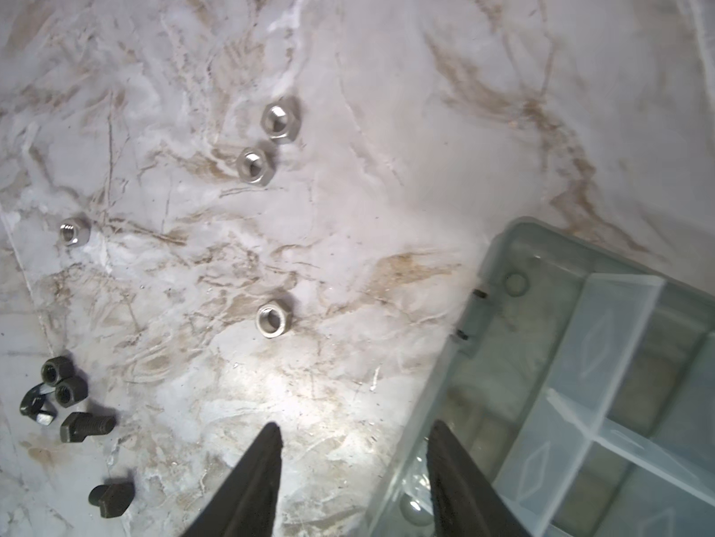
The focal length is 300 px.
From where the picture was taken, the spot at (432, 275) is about 20.5 cm away.
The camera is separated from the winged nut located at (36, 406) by 26.9 cm.
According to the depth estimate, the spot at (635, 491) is 17.3 cm from the camera.
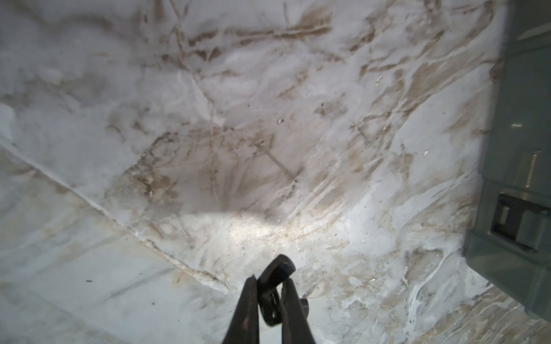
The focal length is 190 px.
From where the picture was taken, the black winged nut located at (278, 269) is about 8.7 cm away.
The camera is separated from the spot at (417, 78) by 12.0 cm.
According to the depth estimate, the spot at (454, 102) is 12.6 cm from the camera.
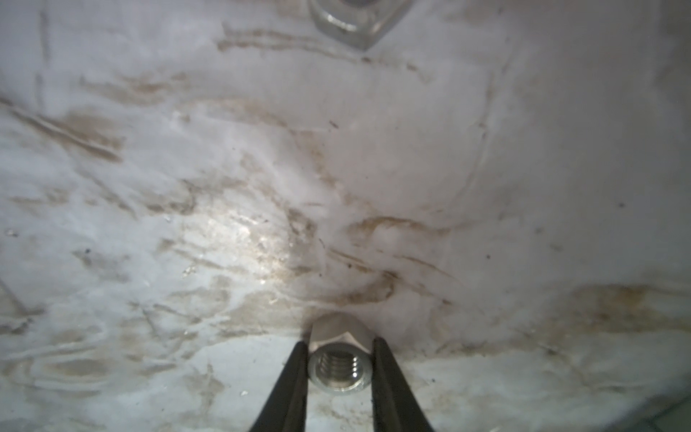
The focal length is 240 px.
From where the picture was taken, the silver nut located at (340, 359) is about 9.0 cm away.
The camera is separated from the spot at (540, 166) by 7.2 cm.
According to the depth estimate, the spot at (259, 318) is 9.4 cm from the camera.
